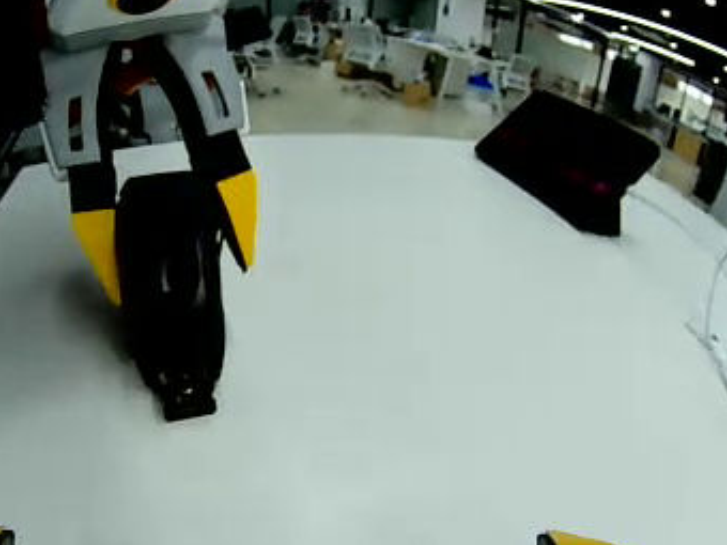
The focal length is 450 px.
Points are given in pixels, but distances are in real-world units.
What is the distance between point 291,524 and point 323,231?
0.223 m

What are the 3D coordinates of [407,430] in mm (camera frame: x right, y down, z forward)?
(21, 70, 194)

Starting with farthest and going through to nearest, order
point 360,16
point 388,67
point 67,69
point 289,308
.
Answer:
point 360,16 → point 388,67 → point 289,308 → point 67,69

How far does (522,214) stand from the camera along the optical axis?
1.408 feet

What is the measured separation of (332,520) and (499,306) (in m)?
0.183

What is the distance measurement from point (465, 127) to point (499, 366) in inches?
139.94

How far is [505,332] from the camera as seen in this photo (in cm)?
26.6

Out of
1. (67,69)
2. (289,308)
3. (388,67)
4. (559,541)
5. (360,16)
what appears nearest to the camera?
(559,541)

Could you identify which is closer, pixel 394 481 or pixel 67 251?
pixel 394 481

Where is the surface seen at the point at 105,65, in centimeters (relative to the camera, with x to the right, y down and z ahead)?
(-11.2, -10.0, 16.8)

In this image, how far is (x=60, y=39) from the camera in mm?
140

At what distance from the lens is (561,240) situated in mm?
399

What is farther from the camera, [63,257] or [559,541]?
[63,257]

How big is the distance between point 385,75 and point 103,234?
4567 mm

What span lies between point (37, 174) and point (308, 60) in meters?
4.851

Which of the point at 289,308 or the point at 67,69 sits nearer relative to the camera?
the point at 67,69

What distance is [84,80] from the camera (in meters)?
0.162

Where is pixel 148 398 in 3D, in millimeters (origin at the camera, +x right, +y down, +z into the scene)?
(-95, 57, 181)

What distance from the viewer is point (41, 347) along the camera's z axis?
192 millimetres

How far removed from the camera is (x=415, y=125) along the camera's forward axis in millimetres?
3324

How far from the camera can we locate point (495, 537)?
0.154 metres

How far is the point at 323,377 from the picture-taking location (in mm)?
212

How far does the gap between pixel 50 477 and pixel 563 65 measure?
5.831 metres
